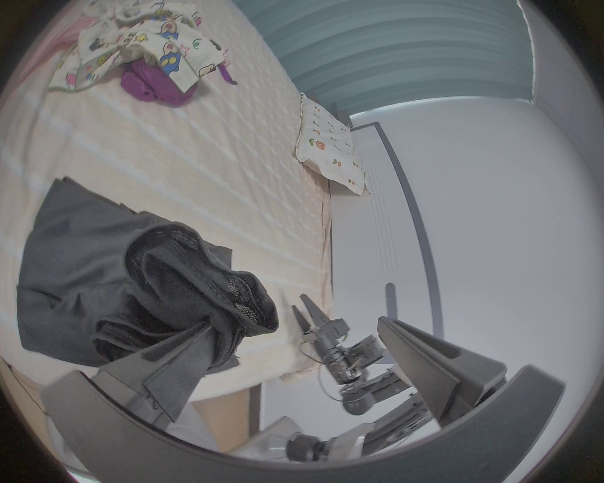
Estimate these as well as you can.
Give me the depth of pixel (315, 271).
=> Pixel (315, 271) sits about 62.6 cm away.
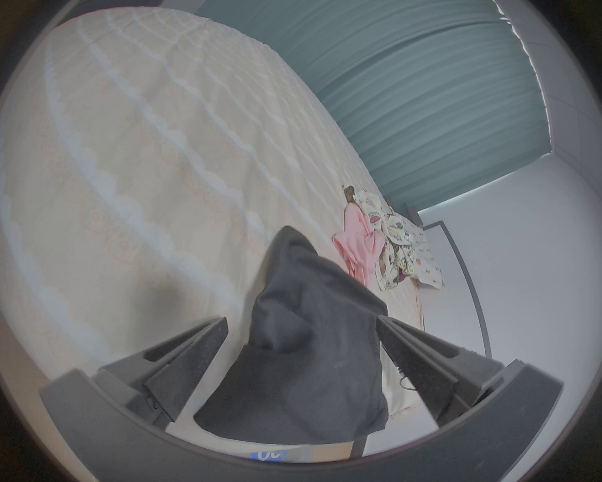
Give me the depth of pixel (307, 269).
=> Pixel (307, 269) sits about 16.9 cm away.
